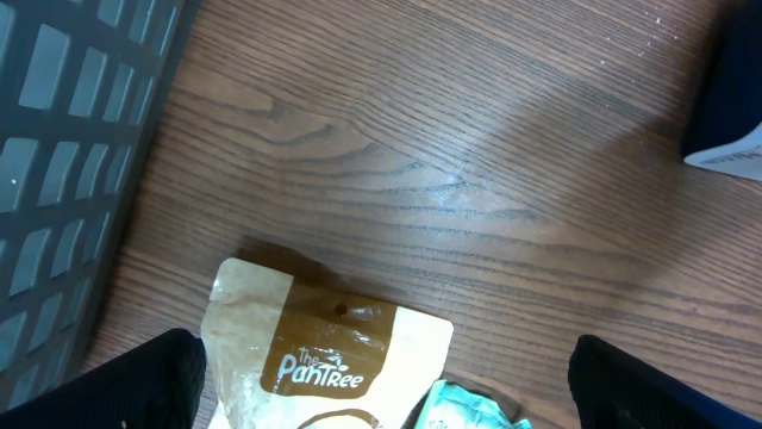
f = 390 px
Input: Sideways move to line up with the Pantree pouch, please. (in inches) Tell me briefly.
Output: Estimate: 1.3 inches to the left.
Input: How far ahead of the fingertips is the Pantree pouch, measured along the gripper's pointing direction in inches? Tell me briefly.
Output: About 3.8 inches.
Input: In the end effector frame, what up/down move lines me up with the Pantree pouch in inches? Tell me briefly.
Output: I'd say 4.1 inches down.
